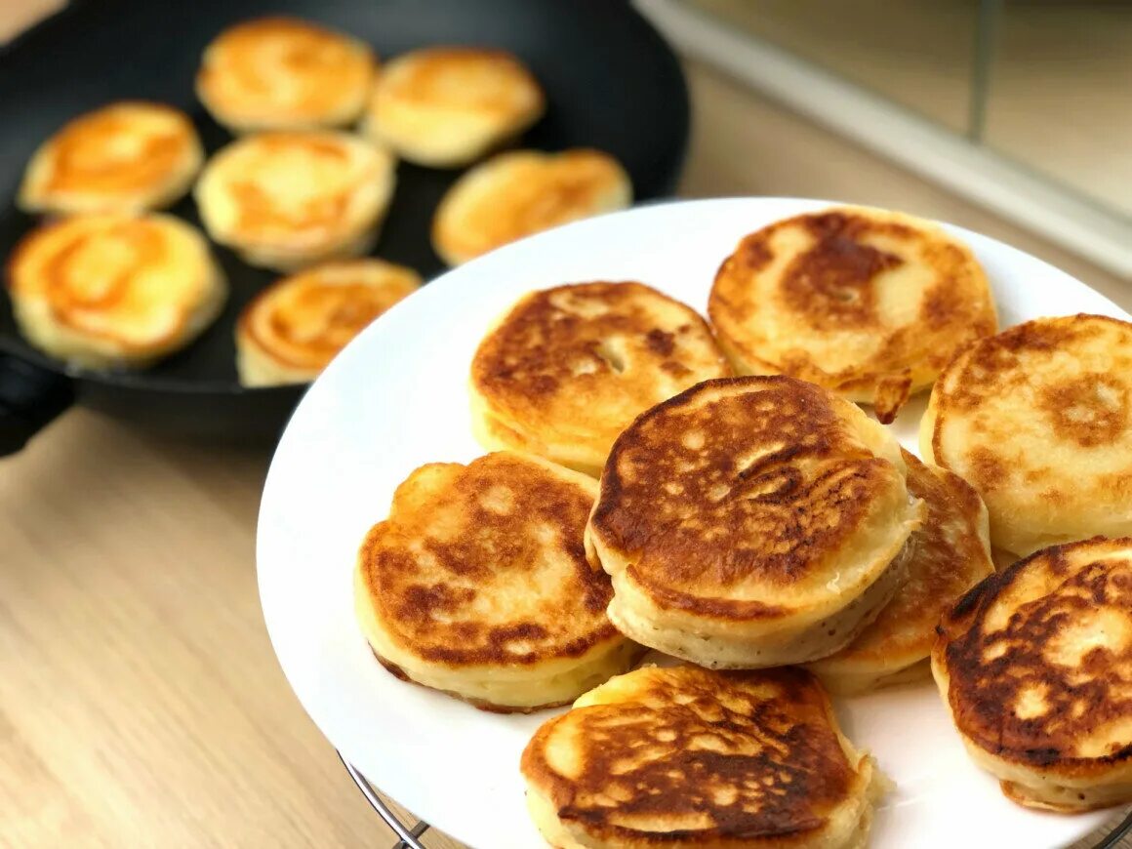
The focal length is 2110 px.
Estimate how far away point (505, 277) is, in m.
0.638
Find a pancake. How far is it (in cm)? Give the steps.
Position in the image: (751, 523)
Edge pixels: (591, 557), (906, 489)
Span in pixels = sqrt((906 - 591)**2 + (557 - 489)**2) = 322 px
Physical span ~ 7.7 cm
Distance = focal length * physical span / span in pixels = 2110 * 7.7 / 322 = 50.5 cm
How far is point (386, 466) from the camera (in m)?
0.583
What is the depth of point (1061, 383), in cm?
56.1
